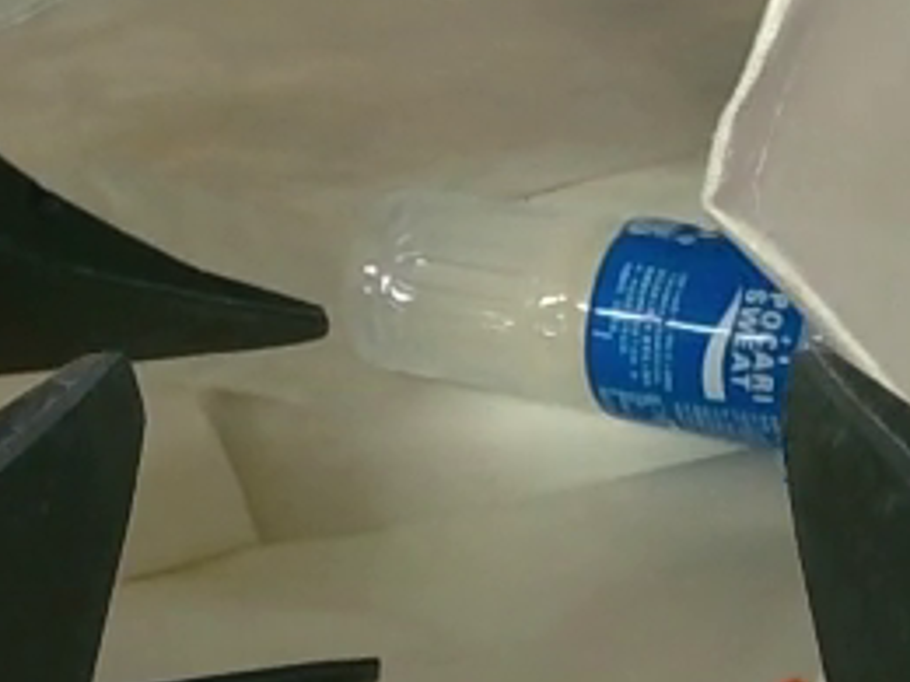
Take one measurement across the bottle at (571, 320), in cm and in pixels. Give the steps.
Actual size ≈ 6.8 cm
Opposite edges: (554, 405), (592, 216)
Size in the image = √((592 − 554)² + (405 − 216)²) = 193 px
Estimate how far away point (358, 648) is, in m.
0.398
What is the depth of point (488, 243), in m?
0.501
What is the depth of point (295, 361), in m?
0.508
